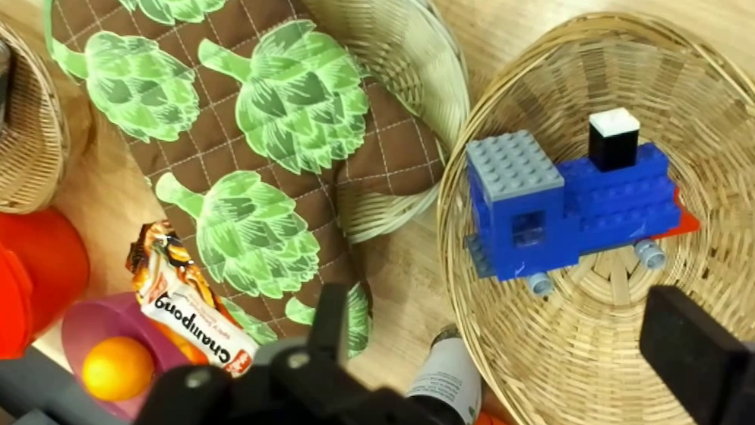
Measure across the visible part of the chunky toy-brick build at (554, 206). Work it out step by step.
Actual size ≈ 9.5 cm
Edge pixels: (476, 224), (672, 181)
Apparent size = √((672 - 476)² + (224 - 181)²) = 201 px
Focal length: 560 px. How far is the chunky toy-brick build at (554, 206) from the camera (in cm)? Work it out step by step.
Distance from the camera = focal length · actual size / apparent size = 560 · 9.5 / 201 = 26.5 cm
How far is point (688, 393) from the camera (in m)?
0.14
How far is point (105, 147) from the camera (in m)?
0.46
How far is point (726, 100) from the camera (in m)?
0.24
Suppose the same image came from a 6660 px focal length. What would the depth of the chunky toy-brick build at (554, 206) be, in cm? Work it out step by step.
Distance from the camera = focal length · actual size / apparent size = 6660 · 9.5 / 201 = 314.8 cm
